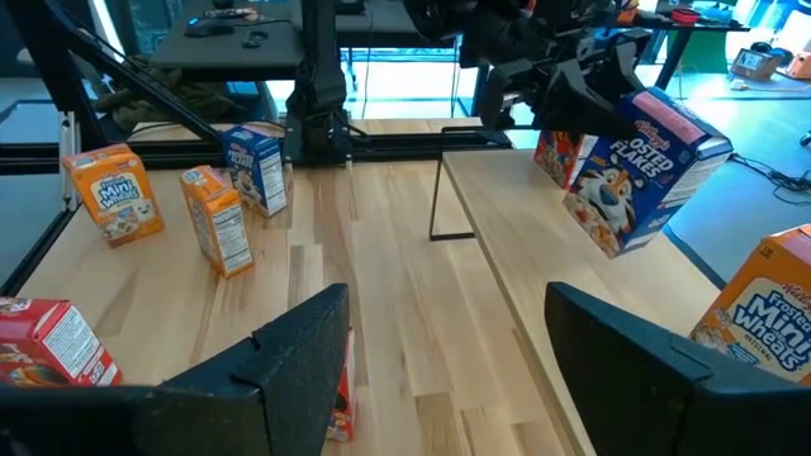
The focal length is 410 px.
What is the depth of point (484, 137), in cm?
85.2
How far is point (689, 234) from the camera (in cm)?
212.6
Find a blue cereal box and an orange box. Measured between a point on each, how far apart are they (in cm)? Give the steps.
Blue cereal box: pixel (643, 172), depth ≈ 30.5 cm
Orange box: pixel (105, 170), depth ≈ 50.7 cm
Gap in the image plane ≈ 55.7 cm
Depth gap = 50.7 - 30.5 = 20.2 cm
Distance = sqrt(gap in the image plane^2 + depth gap^2) = sqrt(55.7^2 + 20.2^2) = 59.2 cm
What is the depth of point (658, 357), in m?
0.064
